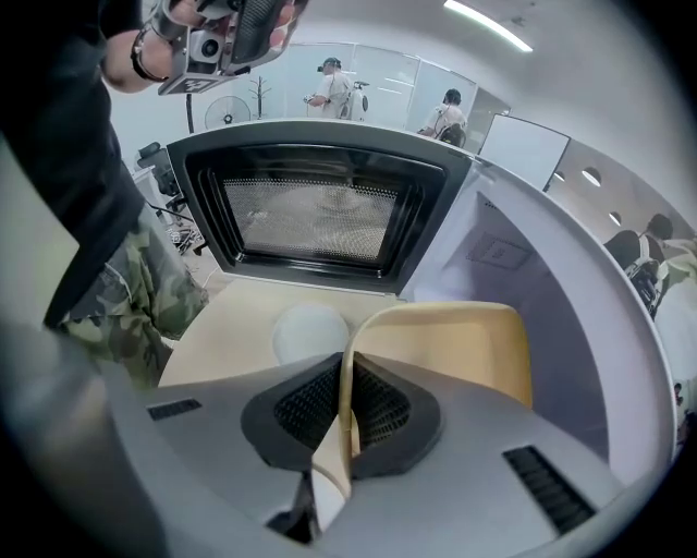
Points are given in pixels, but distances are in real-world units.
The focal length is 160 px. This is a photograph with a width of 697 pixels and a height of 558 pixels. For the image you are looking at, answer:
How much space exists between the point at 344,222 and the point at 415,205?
0.321 ft

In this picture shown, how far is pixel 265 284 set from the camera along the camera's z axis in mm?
300

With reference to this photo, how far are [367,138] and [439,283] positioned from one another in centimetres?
25.7

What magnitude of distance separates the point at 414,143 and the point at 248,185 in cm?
20.1

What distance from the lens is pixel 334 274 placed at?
28.4cm

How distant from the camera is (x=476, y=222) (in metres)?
0.181

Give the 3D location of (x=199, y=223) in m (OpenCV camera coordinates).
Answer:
(-0.235, -0.081, 0.200)

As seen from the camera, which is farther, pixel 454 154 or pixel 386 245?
pixel 386 245

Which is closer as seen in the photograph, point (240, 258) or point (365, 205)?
point (365, 205)

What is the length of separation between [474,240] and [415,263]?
10.1cm

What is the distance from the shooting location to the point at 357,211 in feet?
0.698

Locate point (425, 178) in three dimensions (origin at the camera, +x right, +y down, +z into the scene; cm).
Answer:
(8.3, -10.7, 15.6)

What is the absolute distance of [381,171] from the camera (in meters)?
0.158

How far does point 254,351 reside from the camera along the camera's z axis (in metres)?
0.231

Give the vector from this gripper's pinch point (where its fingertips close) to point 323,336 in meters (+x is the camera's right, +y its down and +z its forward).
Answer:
(-0.031, 0.037, 0.129)

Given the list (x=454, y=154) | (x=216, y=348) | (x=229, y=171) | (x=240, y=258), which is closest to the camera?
(x=454, y=154)

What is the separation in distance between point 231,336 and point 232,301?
0.224 feet

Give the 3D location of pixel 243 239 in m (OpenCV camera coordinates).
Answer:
(-0.182, -0.063, 0.252)

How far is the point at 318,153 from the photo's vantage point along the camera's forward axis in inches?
5.73

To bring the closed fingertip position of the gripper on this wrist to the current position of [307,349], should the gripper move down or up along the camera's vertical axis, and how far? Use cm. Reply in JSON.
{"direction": "down", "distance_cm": 5.4}

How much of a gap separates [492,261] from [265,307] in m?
0.422

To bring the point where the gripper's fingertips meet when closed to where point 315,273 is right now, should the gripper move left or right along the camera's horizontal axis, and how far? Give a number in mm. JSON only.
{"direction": "left", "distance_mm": 53}

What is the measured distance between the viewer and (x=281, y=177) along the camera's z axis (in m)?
0.174

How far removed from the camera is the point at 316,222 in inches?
9.00

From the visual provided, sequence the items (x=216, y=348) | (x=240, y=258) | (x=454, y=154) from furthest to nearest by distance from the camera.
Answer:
(x=240, y=258), (x=216, y=348), (x=454, y=154)

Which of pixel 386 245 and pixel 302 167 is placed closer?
pixel 302 167

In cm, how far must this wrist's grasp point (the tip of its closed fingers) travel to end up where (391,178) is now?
17.9
